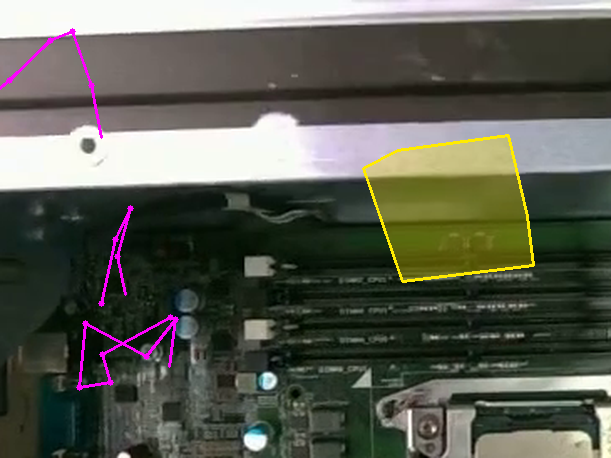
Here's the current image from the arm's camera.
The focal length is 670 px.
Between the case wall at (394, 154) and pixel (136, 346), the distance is 180 mm.
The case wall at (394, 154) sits 80 mm from the camera.
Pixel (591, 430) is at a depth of 208 mm.
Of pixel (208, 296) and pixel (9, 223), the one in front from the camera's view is pixel (9, 223).
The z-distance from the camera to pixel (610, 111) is 76 mm.
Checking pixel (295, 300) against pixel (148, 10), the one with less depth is pixel (295, 300).
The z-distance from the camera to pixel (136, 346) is 238 mm.
